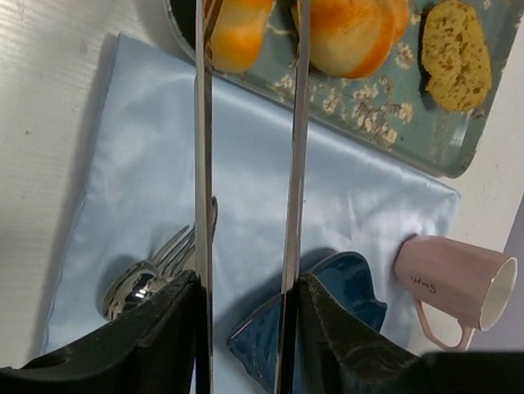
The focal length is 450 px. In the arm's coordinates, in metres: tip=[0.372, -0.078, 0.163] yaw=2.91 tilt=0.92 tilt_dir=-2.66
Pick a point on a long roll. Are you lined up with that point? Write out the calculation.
Long roll: at (244, 13)
Spot straight below the gripper: (78, 202)
Offset right in the picture ≈ 0.083 m
Offset up in the picture ≈ 0.097 m
Picture right, in the arm's axes = (cos(yaw), sin(yaw)) = (cos(2.91), sin(2.91)) = (-0.973, 0.230)
Picture up, in the arm's axes = (-sin(yaw), cos(yaw)) = (-0.230, -0.973)
Move = offset right × picture right + offset up × picture up = 0.083 × (-0.973, 0.230) + 0.097 × (-0.230, -0.973) = (-0.103, -0.075) m
New position = tip + move = (0.372, -0.078) + (-0.103, -0.075) = (0.269, -0.153) m
Length of the move = √((-0.103)² + (-0.075)²) = 0.127 m
Lined up (within 0.02 m)? 0.127 ≥ 0.02, so no
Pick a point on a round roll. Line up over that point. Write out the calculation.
Round roll: at (352, 13)
Spot straight below the gripper: (78, 202)
Offset right in the picture ≈ 0.172 m
Offset up in the picture ≈ 0.103 m
Picture right, in the arm's axes = (cos(yaw), sin(yaw)) = (cos(2.91), sin(2.91)) = (-0.973, 0.230)
Picture up, in the arm's axes = (-sin(yaw), cos(yaw)) = (-0.230, -0.973)
Move = offset right × picture right + offset up × picture up = 0.172 × (-0.973, 0.230) + 0.103 × (-0.230, -0.973) = (-0.191, -0.061) m
New position = tip + move = (0.372, -0.078) + (-0.191, -0.061) = (0.181, -0.139) m
Length of the move = √((-0.191)² + (-0.061)²) = 0.201 m
Lined up to begin with (within 0.02 m)? 0.201 ≥ 0.02, so no
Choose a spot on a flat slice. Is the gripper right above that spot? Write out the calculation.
Flat slice: at (454, 56)
Spot straight below the gripper: (78, 202)
Offset right in the picture ≈ 0.354 m
Offset up in the picture ≈ 0.082 m
Picture right, in the arm's axes = (cos(yaw), sin(yaw)) = (cos(2.91), sin(2.91)) = (-0.973, 0.230)
Picture up, in the arm's axes = (-sin(yaw), cos(yaw)) = (-0.230, -0.973)
Move = offset right × picture right + offset up × picture up = 0.354 × (-0.973, 0.230) + 0.082 × (-0.230, -0.973) = (-0.363, 0.002) m
New position = tip + move = (0.372, -0.078) + (-0.363, 0.002) = (0.009, -0.076) m
Length of the move = √((-0.363)² + 0.002²) = 0.363 m
Lined up (within 0.02 m)? 0.363 ≥ 0.02, so no
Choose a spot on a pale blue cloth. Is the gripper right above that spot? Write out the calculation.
Pale blue cloth: at (340, 206)
Spot straight below the gripper: (78, 202)
Offset right in the picture ≈ 0.238 m
Offset up in the picture ≈ -0.050 m
Picture right, in the arm's axes = (cos(yaw), sin(yaw)) = (cos(2.91), sin(2.91)) = (-0.973, 0.230)
Picture up, in the arm's axes = (-sin(yaw), cos(yaw)) = (-0.230, -0.973)
Move = offset right × picture right + offset up × picture up = 0.238 × (-0.973, 0.230) + (-0.050) × (-0.230, -0.973) = (-0.220, 0.103) m
New position = tip + move = (0.372, -0.078) + (-0.220, 0.103) = (0.152, 0.025) m
Length of the move = √((-0.220)² + 0.103²) = 0.243 m
Lined up (within 0.02 m)? 0.243 ≥ 0.02, so no
